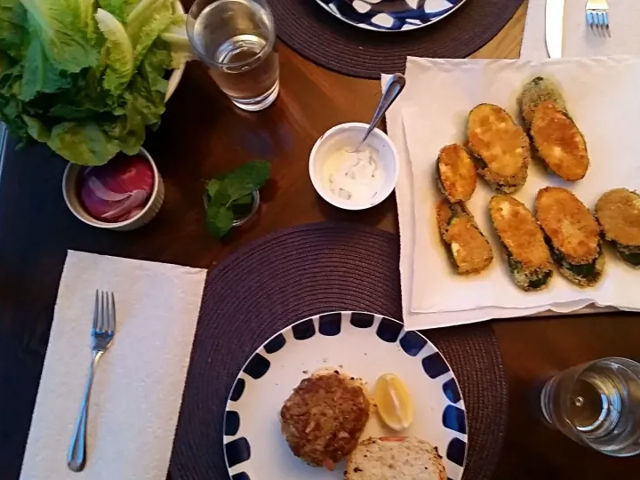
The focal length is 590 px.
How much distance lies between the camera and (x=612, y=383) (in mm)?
826

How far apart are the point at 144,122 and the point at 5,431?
48 centimetres

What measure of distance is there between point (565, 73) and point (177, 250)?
0.66m

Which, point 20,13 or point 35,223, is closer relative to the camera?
point 20,13

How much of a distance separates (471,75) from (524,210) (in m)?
0.23

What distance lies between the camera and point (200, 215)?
0.90 meters

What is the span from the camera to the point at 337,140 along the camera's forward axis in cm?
90

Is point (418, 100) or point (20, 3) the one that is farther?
point (418, 100)

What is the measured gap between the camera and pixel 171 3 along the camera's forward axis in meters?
0.84

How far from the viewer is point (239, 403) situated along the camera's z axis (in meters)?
0.85

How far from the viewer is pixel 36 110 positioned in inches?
30.9

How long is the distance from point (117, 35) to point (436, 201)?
494mm

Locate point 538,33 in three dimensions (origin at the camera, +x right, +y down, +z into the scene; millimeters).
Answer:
(351, -332, 924)

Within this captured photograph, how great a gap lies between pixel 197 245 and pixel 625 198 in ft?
2.14

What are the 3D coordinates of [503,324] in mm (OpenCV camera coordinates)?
(274, 127, 861)

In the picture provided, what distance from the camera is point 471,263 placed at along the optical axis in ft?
2.80

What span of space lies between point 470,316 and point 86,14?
66cm

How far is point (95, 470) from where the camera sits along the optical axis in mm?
841

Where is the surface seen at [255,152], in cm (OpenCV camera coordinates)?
(-10, -14, 92)

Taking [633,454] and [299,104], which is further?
[299,104]

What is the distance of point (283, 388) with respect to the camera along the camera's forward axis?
860mm
